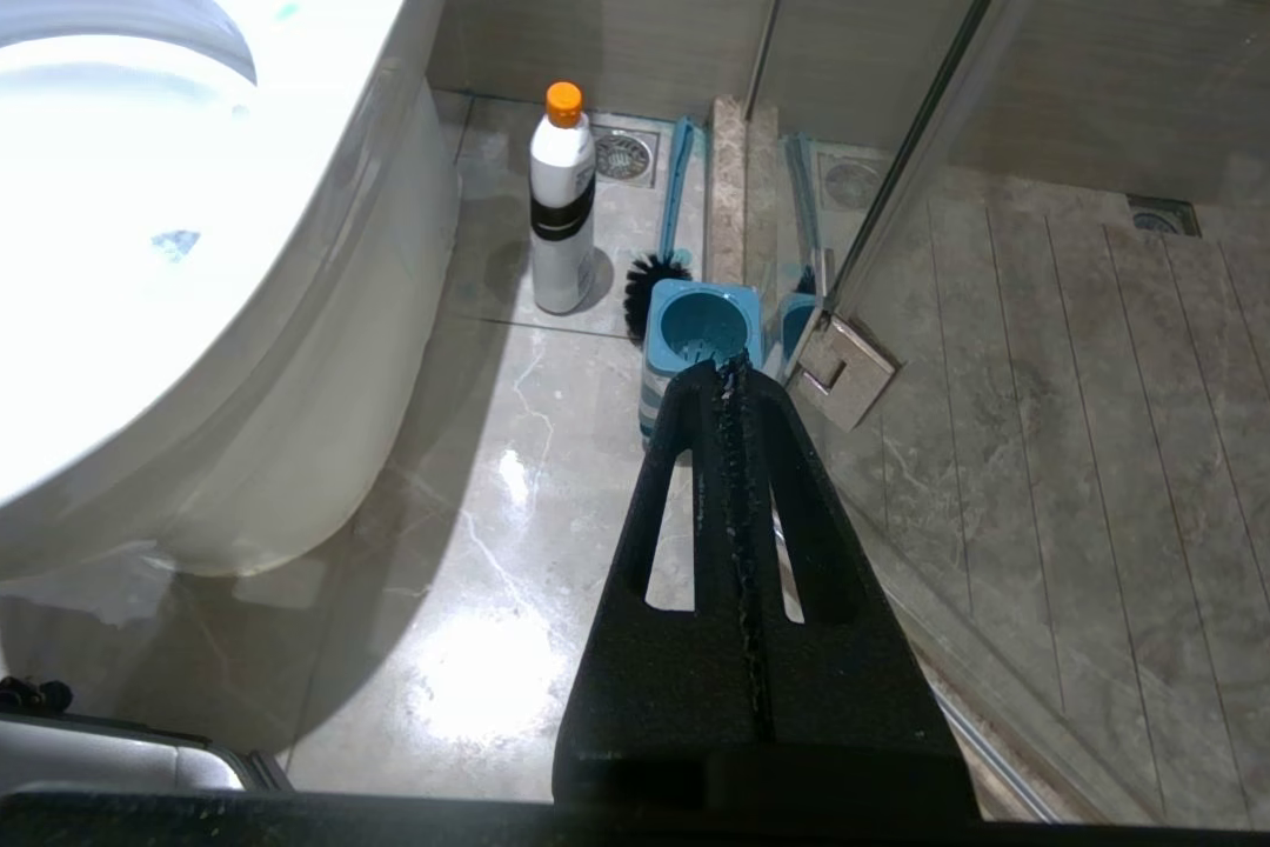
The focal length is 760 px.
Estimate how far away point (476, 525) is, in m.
0.75
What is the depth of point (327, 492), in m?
0.68
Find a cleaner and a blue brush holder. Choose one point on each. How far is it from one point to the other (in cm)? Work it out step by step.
Cleaner: pixel (565, 137), depth: about 68.5 cm
Blue brush holder: pixel (706, 315), depth: about 71.8 cm
Gap in the image plane: about 20.5 cm
Depth gap = 71.8 - 68.5 = 3.3 cm
Straight-line distance = sqrt(gap in the image plane^2 + depth gap^2) = sqrt(20.5^2 + 3.3^2) = 20.8 cm
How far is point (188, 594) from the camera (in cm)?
68.9
